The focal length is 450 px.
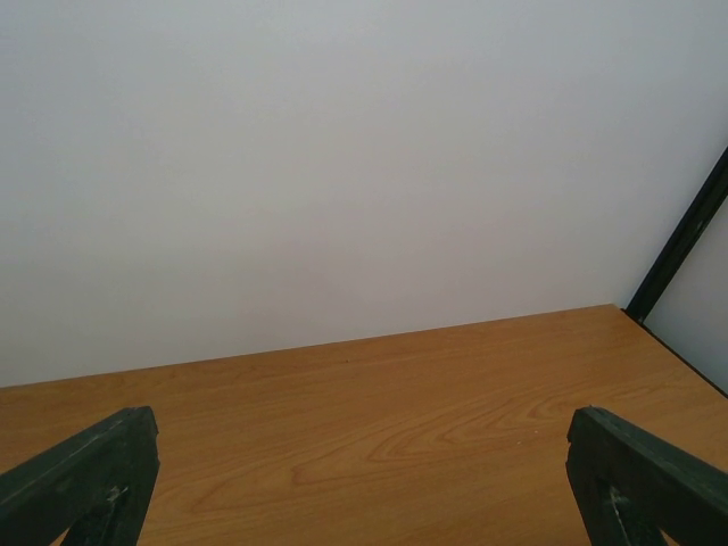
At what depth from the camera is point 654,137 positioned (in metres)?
0.633

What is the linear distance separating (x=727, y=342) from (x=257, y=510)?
0.805 m

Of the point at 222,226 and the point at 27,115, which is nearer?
the point at 27,115

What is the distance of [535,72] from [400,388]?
43.3 centimetres

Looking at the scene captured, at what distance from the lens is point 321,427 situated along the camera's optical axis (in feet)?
1.804

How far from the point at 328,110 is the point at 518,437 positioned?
1.529 feet

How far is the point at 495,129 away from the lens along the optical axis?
0.537 m

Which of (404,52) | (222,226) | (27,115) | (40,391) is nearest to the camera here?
(27,115)

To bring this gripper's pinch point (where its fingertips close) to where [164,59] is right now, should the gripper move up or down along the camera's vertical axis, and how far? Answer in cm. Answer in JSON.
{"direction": "up", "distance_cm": 22.3}

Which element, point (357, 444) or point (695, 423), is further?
point (695, 423)

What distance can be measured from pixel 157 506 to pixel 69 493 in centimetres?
45.5

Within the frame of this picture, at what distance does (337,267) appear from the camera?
1.935 ft

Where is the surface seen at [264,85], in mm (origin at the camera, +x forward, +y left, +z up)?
(424, 91, 182)

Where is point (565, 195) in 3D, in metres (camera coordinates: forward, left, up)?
(0.646, -0.301, 0.118)

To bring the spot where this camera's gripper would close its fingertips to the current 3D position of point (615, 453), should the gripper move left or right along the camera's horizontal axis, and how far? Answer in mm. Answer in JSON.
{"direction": "right", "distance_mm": 44}

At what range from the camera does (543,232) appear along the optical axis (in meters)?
0.678

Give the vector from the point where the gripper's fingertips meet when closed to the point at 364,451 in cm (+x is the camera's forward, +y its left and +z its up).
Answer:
(43.5, -0.5, -17.5)

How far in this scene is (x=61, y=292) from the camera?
486mm

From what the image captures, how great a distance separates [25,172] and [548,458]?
65.4 centimetres

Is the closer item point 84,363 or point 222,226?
point 222,226

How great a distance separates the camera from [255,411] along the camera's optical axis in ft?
1.822

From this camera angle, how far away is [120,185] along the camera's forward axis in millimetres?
438

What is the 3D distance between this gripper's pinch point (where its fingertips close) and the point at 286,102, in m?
0.409

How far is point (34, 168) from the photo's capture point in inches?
15.93

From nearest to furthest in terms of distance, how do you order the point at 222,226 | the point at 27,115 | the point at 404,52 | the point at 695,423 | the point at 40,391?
the point at 27,115 < the point at 404,52 < the point at 222,226 < the point at 40,391 < the point at 695,423

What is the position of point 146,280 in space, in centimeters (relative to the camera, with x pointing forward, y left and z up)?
(50.9, 24.6, -0.6)

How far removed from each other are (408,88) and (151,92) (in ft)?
0.831
